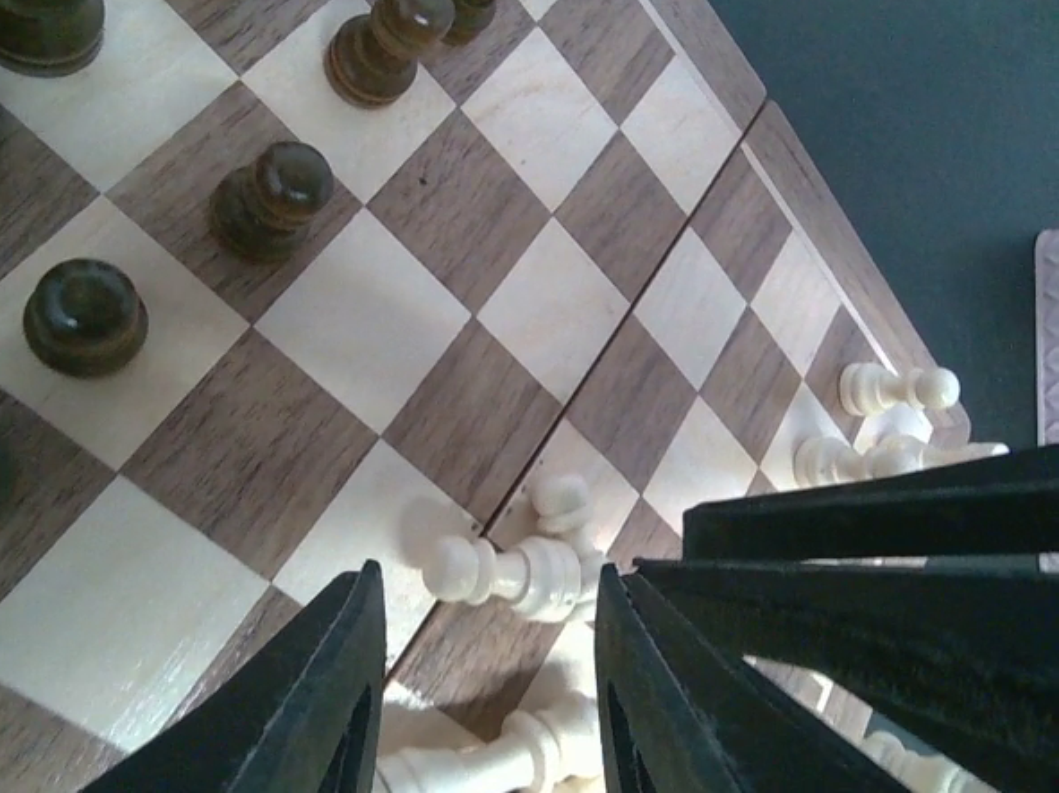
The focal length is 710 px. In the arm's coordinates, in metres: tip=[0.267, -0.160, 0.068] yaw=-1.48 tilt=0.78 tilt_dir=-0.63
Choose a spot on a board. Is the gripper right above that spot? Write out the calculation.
Board: pixel (579, 260)
Going straight down, the gripper lands at: (383, 570)
Error right in the picture ~ 0.044 m
Error up in the picture ~ 0.062 m
Picture right, in the arm's axes = (cos(yaw), sin(yaw)) = (cos(-1.48), sin(-1.48)) = (0.091, -0.996)
Picture up, in the arm's axes = (-sin(yaw), cos(yaw)) = (0.996, 0.091)
Move = error right * picture right + error up * picture up = 0.044 * (0.091, -0.996) + 0.062 * (0.996, 0.091) = (0.066, -0.038) m
Goal = tip + move = (0.267, -0.160) + (0.066, -0.038) = (0.333, -0.198) m
Length of the move = sqrt(0.066**2 + (-0.038)**2) = 0.076 m
Lined up (within 0.02 m)? 0.076 >= 0.02, so no
